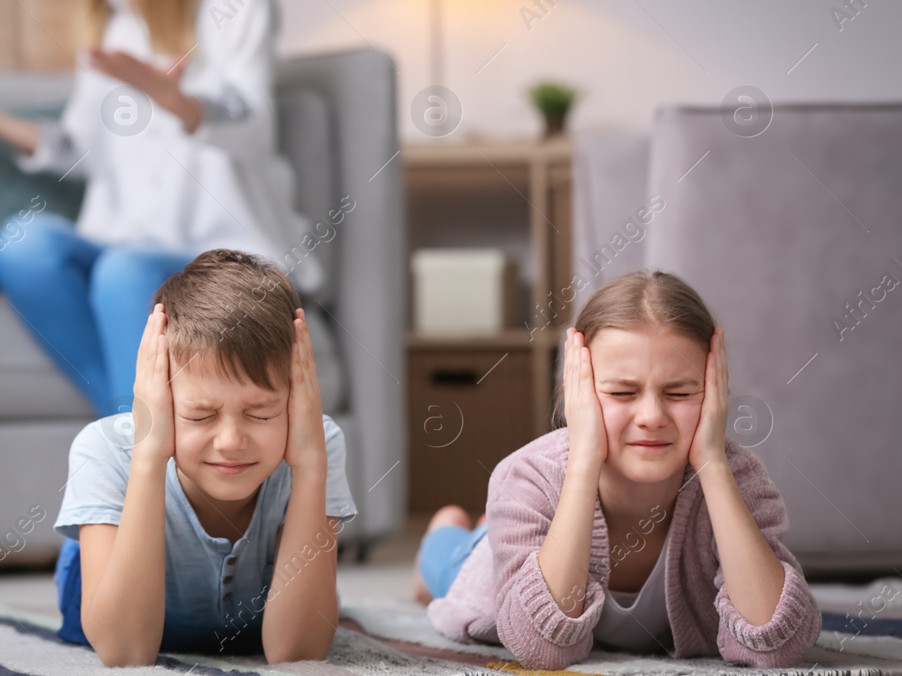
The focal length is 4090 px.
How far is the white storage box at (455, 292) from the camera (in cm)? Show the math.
Edges: (413, 292), (506, 292)
Real size ≈ 15.2 cm
Apparent size = 506 − 413 = 93 px
Depth = focal length × real size / apparent size = 4090 × 15.2 / 93 = 668.5 cm
